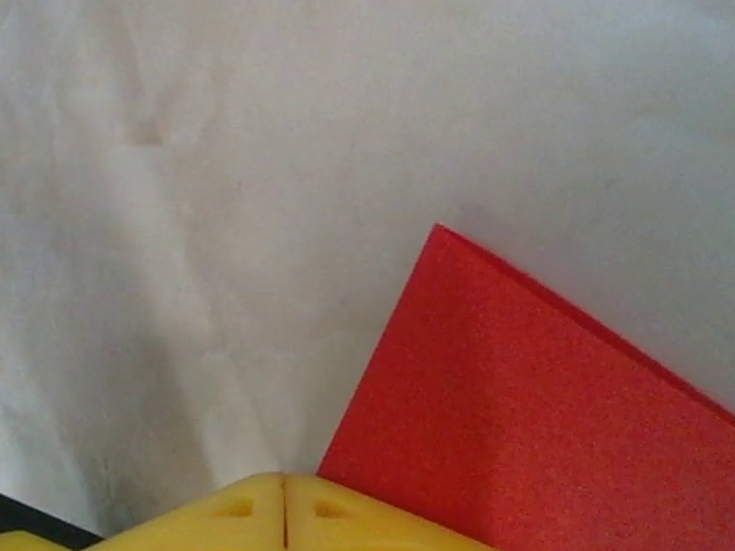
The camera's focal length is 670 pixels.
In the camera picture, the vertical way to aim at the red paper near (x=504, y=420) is up.
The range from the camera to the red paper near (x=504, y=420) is 6.9 cm.
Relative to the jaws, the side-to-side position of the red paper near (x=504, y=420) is 2.2 cm to the right.
